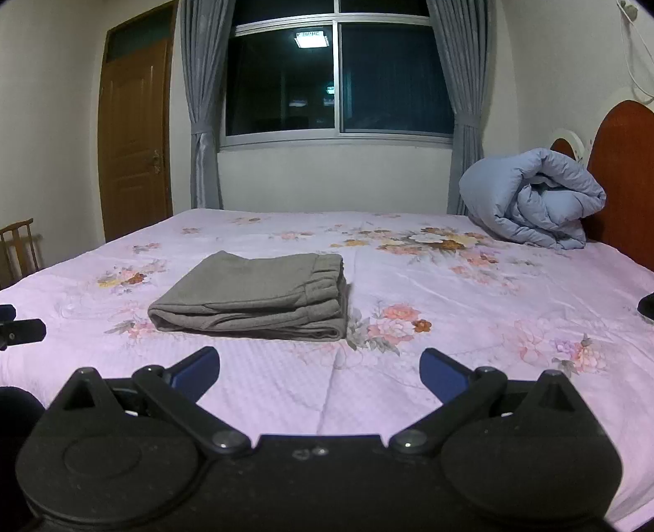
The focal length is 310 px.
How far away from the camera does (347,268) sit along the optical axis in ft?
2.146

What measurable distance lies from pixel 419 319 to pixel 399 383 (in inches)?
5.71

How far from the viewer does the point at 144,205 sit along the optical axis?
2034 mm

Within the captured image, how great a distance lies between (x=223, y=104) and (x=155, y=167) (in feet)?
2.215

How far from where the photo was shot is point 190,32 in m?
1.512

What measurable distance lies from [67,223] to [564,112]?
3.339m

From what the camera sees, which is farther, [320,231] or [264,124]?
[264,124]

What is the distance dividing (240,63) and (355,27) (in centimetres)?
82.7

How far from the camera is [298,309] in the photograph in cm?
40.1

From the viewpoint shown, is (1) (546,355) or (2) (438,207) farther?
(2) (438,207)

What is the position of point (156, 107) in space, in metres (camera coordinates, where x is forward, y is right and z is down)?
(1.810, -1.243, -1.187)

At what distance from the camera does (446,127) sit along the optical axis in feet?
5.791

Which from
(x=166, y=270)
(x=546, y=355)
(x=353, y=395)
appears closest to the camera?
(x=353, y=395)

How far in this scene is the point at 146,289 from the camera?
55.6cm

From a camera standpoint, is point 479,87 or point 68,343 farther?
point 479,87

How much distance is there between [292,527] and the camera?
0.111 ft

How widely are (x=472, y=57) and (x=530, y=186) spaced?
123.1 centimetres

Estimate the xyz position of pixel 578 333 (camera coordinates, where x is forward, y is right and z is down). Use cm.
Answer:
(35.8, 39.6, 10.0)

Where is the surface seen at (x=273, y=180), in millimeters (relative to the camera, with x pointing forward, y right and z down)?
(1919, -344, -553)

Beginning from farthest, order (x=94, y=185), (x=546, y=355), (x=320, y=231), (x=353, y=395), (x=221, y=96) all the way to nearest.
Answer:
(x=94, y=185), (x=221, y=96), (x=320, y=231), (x=546, y=355), (x=353, y=395)

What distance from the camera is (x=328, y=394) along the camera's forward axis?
288mm

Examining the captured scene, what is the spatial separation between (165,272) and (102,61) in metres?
2.623

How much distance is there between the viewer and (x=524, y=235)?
0.875m
